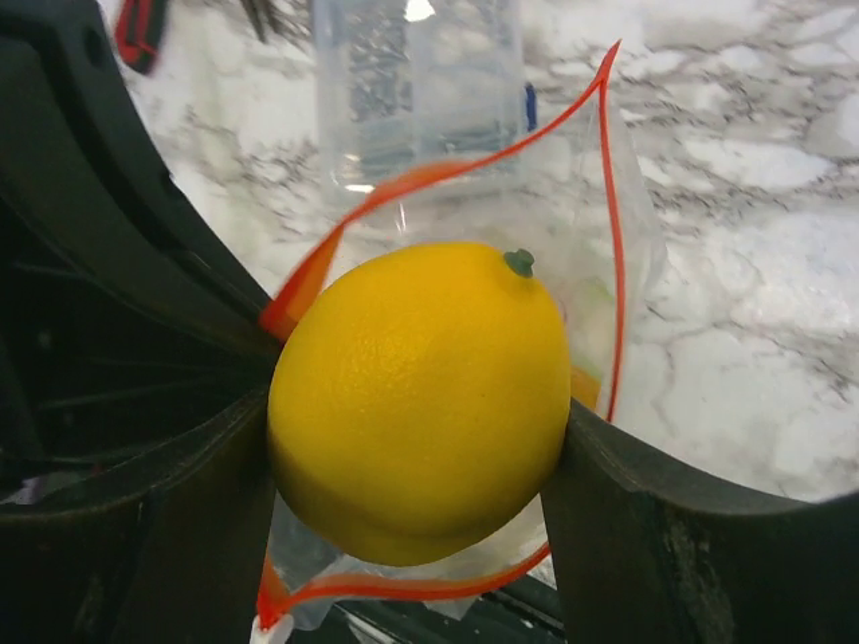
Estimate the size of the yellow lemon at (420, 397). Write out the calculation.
Real span ≈ 6.5 cm
Opposite edges: (420, 246), (420, 564)
Apparent span = 564 − 246 = 318 px
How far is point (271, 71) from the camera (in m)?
0.402
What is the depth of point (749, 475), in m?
0.306
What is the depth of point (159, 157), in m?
0.125
